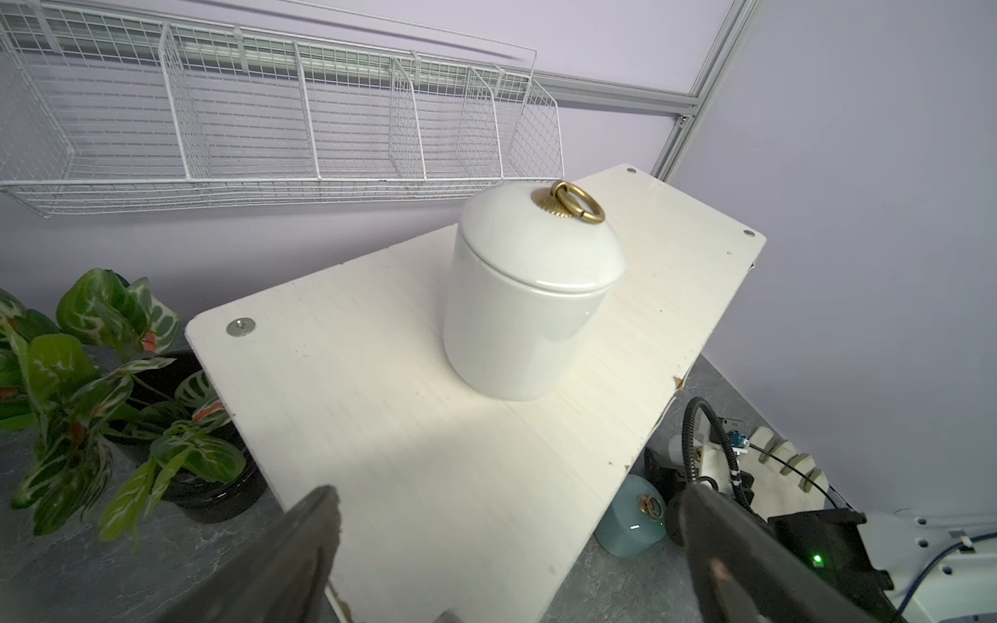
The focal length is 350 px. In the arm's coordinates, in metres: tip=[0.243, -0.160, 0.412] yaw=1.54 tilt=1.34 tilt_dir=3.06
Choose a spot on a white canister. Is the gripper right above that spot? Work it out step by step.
White canister: pixel (538, 254)
Spot straight below the gripper: (471, 568)
Offset right in the image ≈ 0.006 m
Offset up in the image ≈ 0.072 m
Image right, in the arm's axes = (cos(yaw), sin(yaw)) = (cos(1.54), sin(1.54)) = (0.031, 1.000)
Image up, in the arm's axes = (-sin(yaw), cos(yaw)) = (-1.000, 0.031)
Move = offset right × image right + offset up × image up = 0.006 × (0.031, 1.000) + 0.072 × (-1.000, 0.031) = (-0.072, 0.008) m
Goal = tip + move = (0.243, -0.160) + (-0.072, 0.008) = (0.171, -0.152) m
Distance to move = √((-0.072)² + 0.008²) = 0.072 m
Lined up (within 0.02 m)? 0.072 ≥ 0.02, so no
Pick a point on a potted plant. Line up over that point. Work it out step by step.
Potted plant: pixel (91, 405)
Spot straight below the gripper: (471, 568)
Offset right in the image ≈ -0.240 m
Offset up in the image ≈ 0.094 m
Image right, in the arm's axes = (cos(yaw), sin(yaw)) = (cos(1.54), sin(1.54)) = (0.031, 1.000)
Image up, in the arm's axes = (-sin(yaw), cos(yaw)) = (-1.000, 0.031)
Move = offset right × image right + offset up × image up = -0.240 × (0.031, 1.000) + 0.094 × (-1.000, 0.031) = (-0.101, -0.237) m
Goal = tip + move = (0.243, -0.160) + (-0.101, -0.237) = (0.142, -0.397) m
Distance to move = √((-0.101)² + (-0.237)²) = 0.258 m
Lined up already (within 0.02 m)? 0.258 ≥ 0.02, so no
